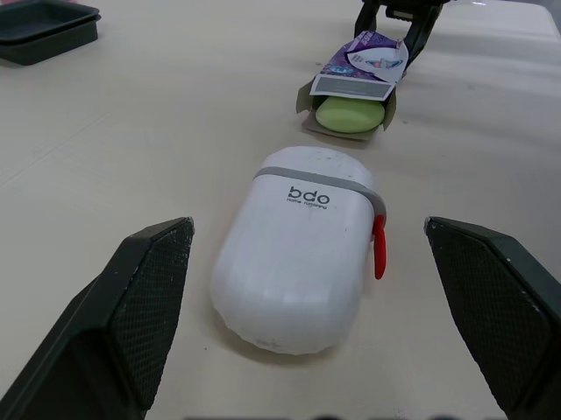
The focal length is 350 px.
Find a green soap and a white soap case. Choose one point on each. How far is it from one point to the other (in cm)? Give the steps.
Green soap: pixel (339, 114), depth ≈ 25.1 cm
White soap case: pixel (289, 273), depth ≈ 12.6 cm
Offset across the image ≈ 10.2 cm
Depth offset = 25.1 − 12.6 = 12.5 cm
Distance = √(offset across the image² + depth offset²) = √(10.2² + 12.5²) = 16.1 cm
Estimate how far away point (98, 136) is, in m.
0.254
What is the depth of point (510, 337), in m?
0.066
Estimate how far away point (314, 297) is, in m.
0.123
